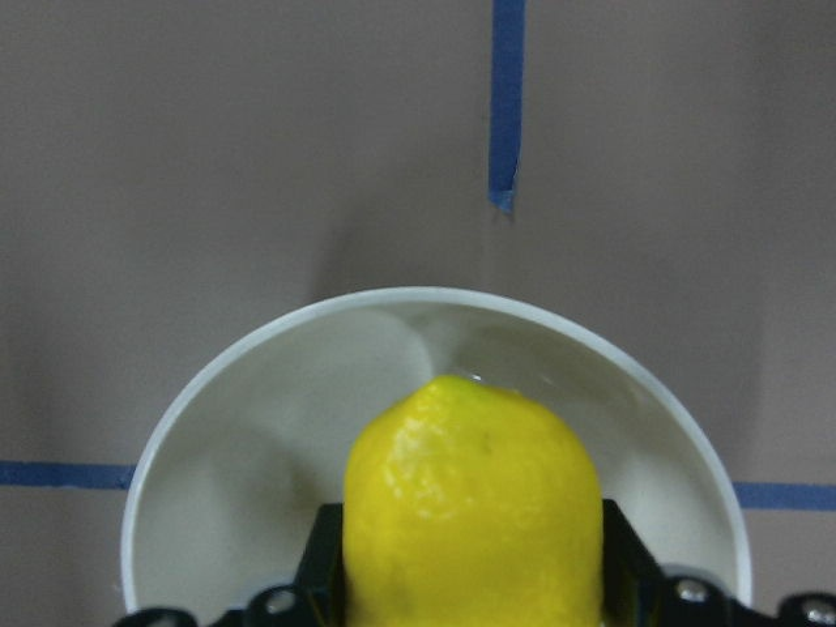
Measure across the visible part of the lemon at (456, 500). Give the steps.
True span ≈ 5.6 cm
Endpoints: (344, 500), (601, 500)
Span in pixels = 601 - 344 = 257 px
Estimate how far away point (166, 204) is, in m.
0.21
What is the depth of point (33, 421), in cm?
22.5
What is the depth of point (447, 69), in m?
0.19
